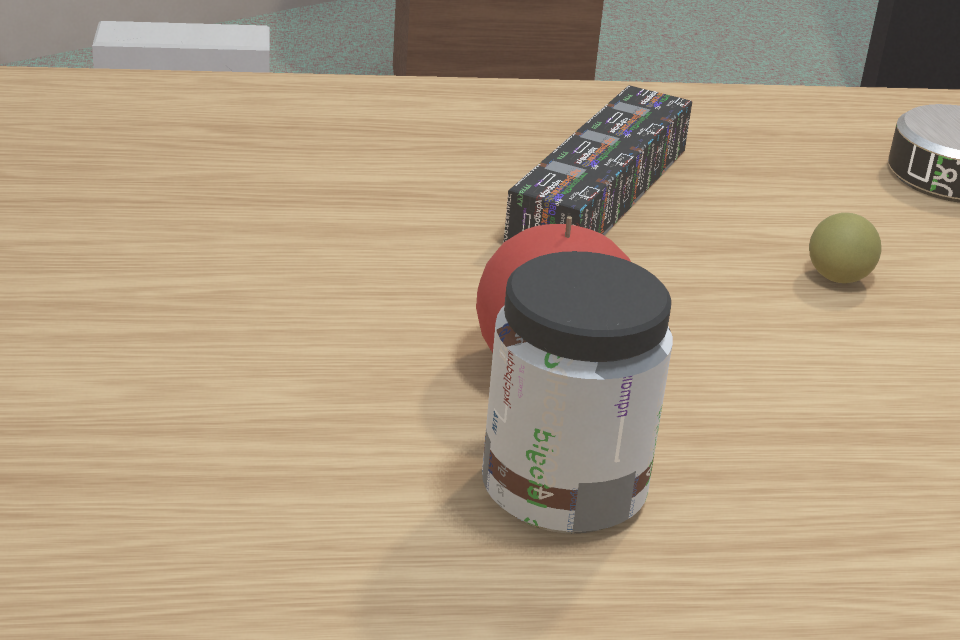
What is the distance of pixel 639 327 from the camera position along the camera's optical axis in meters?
0.60

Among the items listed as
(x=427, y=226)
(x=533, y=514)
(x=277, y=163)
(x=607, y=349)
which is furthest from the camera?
(x=277, y=163)

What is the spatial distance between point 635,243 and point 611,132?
0.271 feet

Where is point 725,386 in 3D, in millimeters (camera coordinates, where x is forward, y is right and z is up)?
(762, 123, -33)

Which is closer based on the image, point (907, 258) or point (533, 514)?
point (533, 514)

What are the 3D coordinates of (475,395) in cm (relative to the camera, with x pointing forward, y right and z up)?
(73.9, -0.2, -3.7)

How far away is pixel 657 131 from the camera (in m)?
0.94

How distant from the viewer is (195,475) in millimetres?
669

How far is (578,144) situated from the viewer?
91.0 centimetres

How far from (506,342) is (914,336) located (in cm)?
29.7

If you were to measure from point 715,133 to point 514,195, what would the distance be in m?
0.23

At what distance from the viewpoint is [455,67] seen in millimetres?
2809

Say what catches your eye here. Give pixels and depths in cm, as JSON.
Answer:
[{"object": "ball", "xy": [845, 247], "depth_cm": 83.8}, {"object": "jar", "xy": [576, 391], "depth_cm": 60.9}]

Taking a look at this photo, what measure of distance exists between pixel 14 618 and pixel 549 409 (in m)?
0.22

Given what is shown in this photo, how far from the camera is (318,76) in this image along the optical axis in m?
1.07

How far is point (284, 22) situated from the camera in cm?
330.3

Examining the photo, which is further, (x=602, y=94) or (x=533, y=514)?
(x=602, y=94)

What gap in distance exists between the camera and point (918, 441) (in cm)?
73.3
